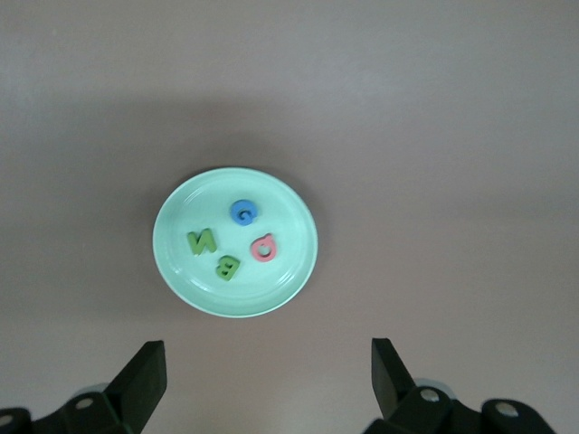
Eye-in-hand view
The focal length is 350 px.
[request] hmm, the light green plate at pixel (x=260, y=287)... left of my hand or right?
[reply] left
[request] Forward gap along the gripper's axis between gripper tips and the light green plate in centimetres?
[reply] 29.9
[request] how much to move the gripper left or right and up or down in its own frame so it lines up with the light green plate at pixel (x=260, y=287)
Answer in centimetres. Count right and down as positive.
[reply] [-2.8, 6.7]
